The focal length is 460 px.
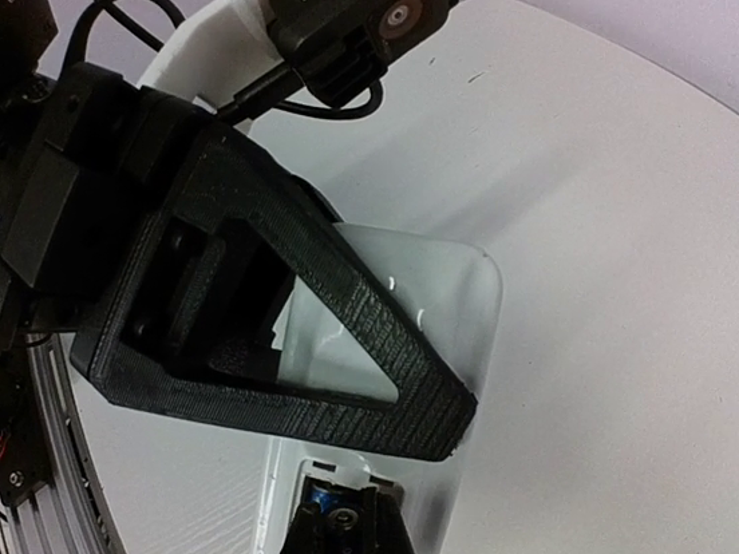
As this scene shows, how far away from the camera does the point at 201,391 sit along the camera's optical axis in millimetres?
84

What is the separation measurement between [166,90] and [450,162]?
1.043 ft

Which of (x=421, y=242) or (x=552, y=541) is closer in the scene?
(x=421, y=242)

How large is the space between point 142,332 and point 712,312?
0.35 m

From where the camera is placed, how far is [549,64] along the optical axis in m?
0.44

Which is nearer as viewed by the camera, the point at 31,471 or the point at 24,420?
the point at 31,471

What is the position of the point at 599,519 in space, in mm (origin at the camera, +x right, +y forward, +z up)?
(139, 225, -143)

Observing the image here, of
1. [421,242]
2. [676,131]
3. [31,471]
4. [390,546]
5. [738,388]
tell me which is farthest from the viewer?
[676,131]

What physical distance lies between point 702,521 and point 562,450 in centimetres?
10.9

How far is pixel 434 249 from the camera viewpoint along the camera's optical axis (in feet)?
0.32

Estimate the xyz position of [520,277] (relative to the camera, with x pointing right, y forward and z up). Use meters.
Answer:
(0.109, 0.321, 0.000)

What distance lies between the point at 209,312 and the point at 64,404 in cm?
36.5

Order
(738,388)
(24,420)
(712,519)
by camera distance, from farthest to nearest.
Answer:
(24,420), (738,388), (712,519)

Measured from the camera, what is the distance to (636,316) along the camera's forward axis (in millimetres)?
285

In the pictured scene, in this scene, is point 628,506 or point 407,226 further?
point 407,226

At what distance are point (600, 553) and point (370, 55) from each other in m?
0.28

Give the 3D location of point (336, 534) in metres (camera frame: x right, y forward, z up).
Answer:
(-0.006, 0.081, -0.051)

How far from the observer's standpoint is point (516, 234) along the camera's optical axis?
34.0cm

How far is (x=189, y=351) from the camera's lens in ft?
0.30

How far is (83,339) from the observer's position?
0.09 m

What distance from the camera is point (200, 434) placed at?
12.11 inches

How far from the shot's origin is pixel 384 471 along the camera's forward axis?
9.3 centimetres

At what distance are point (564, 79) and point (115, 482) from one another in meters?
0.56
